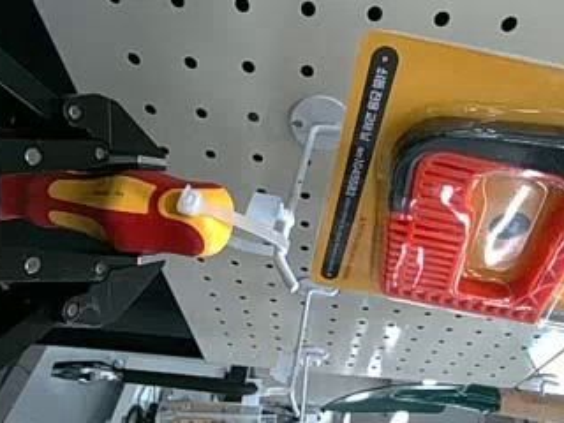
Question: Let me know the depth of the screwdriver located at (131, 212). Round it.
Answer: Around 12 centimetres

Question: Is the package located at (422, 238) in excess of 10 centimetres from the lens? Write 1 for yes and 0 for no.
Answer: 1

Question: Can you tell me whether the point at (499, 145) or the point at (258, 388) is closer to the camera?
Answer: The point at (499, 145)

Question: If I'm looking through this camera, how far away is the point at (22, 126)? Round it.
Answer: Around 12 centimetres

